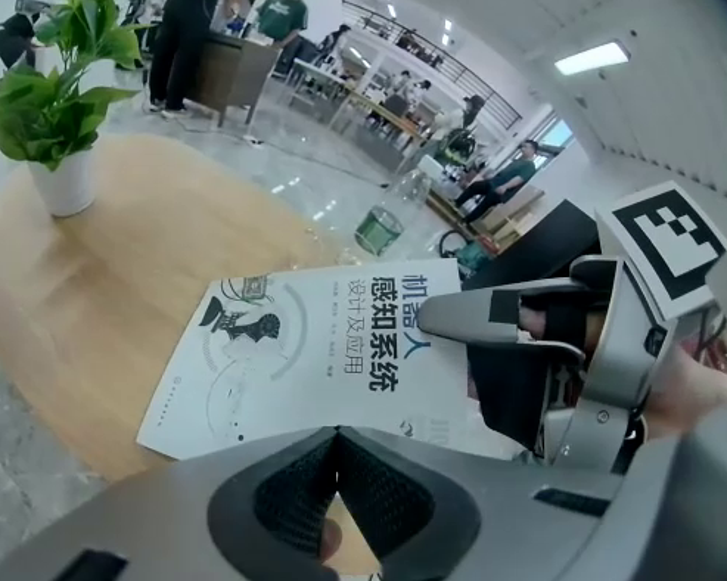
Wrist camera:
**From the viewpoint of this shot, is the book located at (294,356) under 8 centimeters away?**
no

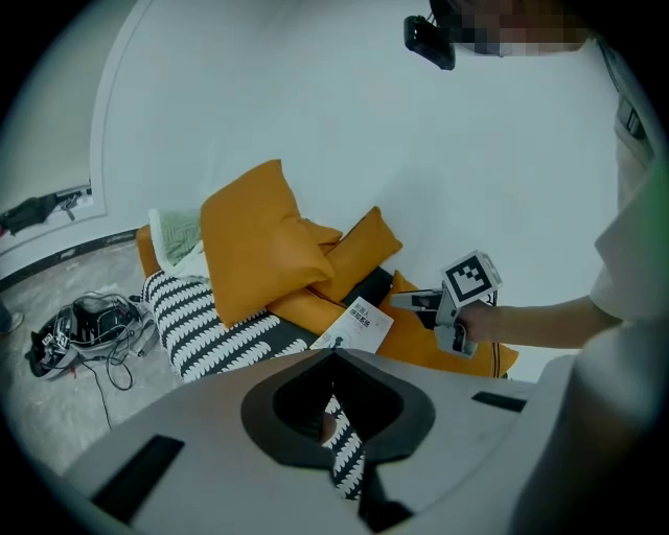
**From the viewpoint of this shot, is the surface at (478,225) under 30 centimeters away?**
no

